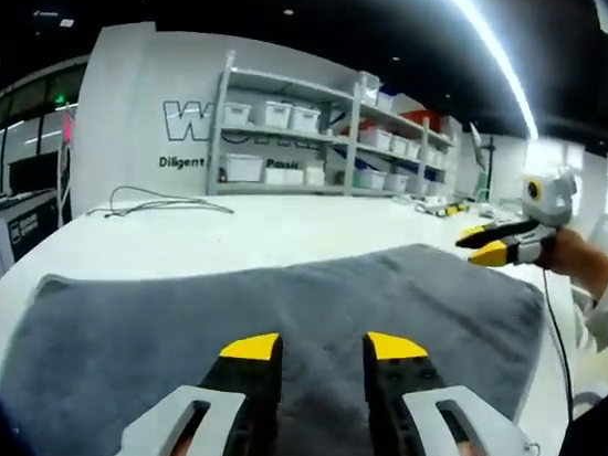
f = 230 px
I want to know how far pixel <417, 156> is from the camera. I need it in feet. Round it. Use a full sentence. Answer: The depth at pixel <417, 156> is 11 feet.
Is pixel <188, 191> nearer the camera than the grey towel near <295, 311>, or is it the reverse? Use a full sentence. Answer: In the comparison between pixel <188, 191> and the grey towel near <295, 311>, the closer to the camera is the grey towel near <295, 311>.
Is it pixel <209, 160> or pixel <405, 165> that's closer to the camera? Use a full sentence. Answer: For pixel <209, 160> versus pixel <405, 165>, closer to the camera is pixel <209, 160>.
